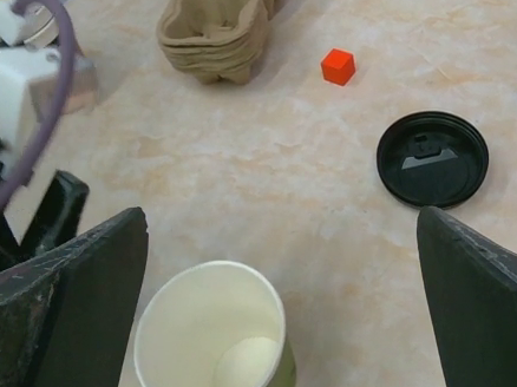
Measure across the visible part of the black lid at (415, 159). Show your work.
Real span ≈ 9.2 cm
Endpoints: (377, 159), (488, 159)
Apparent span = 488 - 377 = 111 px
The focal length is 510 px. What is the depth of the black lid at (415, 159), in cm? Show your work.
Distance = focal length × real span / apparent span = 510 × 9.2 / 111 = 42.3 cm
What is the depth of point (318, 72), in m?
0.558
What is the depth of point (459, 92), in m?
0.504
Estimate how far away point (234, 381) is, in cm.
37.7
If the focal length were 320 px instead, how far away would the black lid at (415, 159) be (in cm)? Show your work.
Distance = focal length × real span / apparent span = 320 × 9.2 / 111 = 26.5 cm
